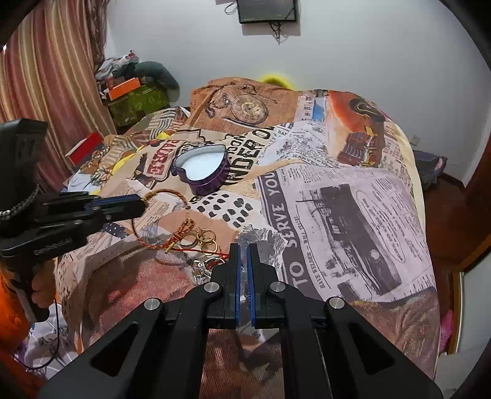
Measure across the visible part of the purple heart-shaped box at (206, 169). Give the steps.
Real size ≈ 9.6 cm
Opposite edges: (179, 178), (229, 162)
Size in the image = √((229 − 179)² + (178 − 162)²) = 52 px
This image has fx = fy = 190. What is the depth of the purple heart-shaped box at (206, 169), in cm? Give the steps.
Distance = focal length × real size ÷ size in the image = 190 × 9.6 ÷ 52 = 35.1 cm
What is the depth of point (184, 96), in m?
1.563
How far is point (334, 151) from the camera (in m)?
0.372
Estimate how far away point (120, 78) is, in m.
1.096
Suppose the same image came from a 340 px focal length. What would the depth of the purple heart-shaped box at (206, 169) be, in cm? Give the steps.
Distance = focal length × real size ÷ size in the image = 340 × 9.6 ÷ 52 = 62.8 cm
